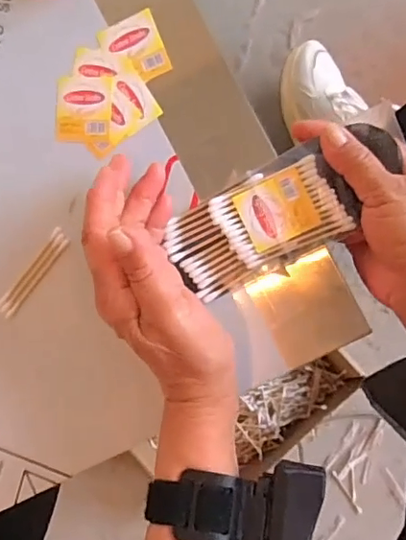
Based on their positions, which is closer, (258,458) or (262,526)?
(262,526)

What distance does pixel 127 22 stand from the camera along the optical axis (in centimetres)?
35.7

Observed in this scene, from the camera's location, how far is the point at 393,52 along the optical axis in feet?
2.555

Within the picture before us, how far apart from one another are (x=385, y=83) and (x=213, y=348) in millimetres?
631

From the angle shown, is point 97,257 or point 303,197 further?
point 303,197

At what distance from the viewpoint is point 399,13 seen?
2.540 feet

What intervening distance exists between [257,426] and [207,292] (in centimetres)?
46.1

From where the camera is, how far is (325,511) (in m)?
0.783

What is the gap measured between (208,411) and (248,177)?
147 mm

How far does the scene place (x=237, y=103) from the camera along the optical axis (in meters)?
0.348

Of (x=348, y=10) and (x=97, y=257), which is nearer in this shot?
(x=97, y=257)

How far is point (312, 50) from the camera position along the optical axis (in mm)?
697

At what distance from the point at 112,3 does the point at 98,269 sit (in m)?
0.189

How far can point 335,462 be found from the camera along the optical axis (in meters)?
0.784

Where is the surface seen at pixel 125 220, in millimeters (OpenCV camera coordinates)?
(-49, -31, 336)

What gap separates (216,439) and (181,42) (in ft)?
0.816

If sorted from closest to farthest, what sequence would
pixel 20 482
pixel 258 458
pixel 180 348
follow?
pixel 180 348 < pixel 20 482 < pixel 258 458

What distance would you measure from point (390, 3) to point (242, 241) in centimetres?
61.4

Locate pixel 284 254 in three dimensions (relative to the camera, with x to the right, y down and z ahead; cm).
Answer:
(5.2, -1.0, 34.4)

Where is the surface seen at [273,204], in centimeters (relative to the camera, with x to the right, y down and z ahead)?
(4.4, -4.1, 33.9)

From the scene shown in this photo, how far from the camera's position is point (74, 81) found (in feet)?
1.186

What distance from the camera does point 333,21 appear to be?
78.4cm

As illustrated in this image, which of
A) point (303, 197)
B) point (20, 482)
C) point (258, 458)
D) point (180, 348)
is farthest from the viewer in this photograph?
point (258, 458)
